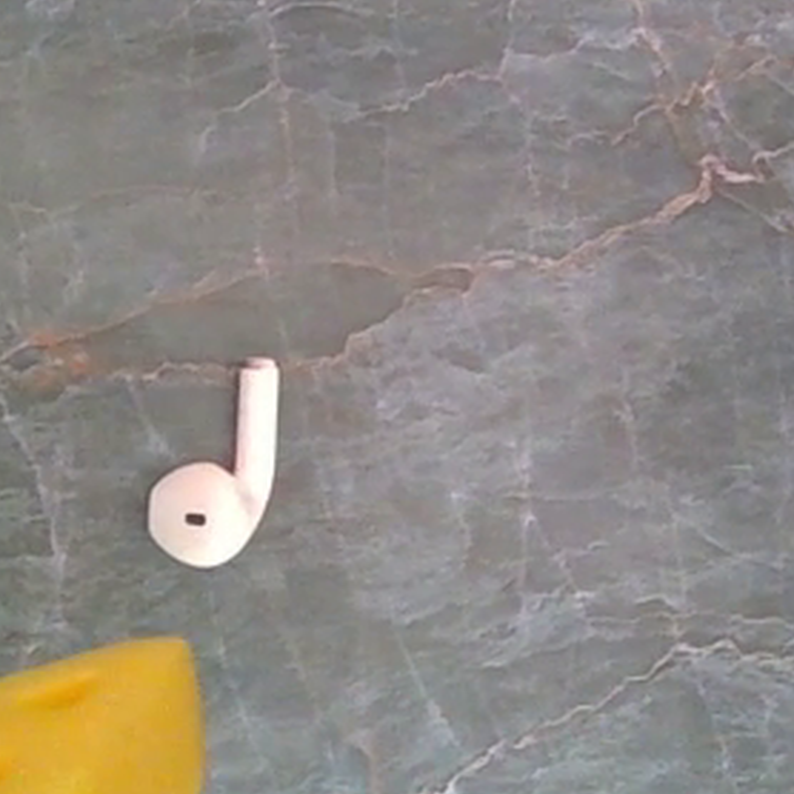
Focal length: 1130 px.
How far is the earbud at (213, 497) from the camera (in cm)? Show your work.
True span ≈ 2.7 cm
Opposite edges: (170, 555), (276, 413)
Span in the image = √((276 − 170)² + (555 − 413)²) = 177 px
Depth = focal length × true span / span in the image = 1130 × 2.7 / 177 = 17.2 cm
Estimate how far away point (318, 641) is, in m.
0.184
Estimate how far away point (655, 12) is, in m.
0.220
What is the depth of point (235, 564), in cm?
18.1
